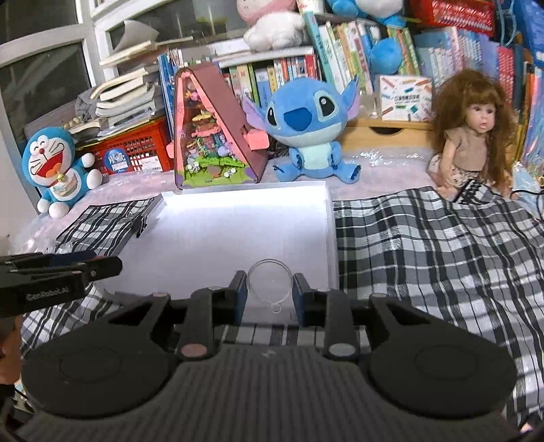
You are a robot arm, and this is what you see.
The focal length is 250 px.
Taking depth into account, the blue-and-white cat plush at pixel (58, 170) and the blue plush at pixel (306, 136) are 62.3 centimeters apart.
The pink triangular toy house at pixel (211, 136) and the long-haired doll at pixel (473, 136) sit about 49.8 centimeters from each other.
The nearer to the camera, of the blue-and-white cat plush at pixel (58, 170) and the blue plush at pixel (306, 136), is the blue plush.
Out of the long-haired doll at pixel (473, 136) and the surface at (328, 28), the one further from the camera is the surface at (328, 28).
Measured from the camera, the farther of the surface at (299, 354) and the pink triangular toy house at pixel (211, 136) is the pink triangular toy house at pixel (211, 136).
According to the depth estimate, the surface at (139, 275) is 31.4 centimeters from the camera.
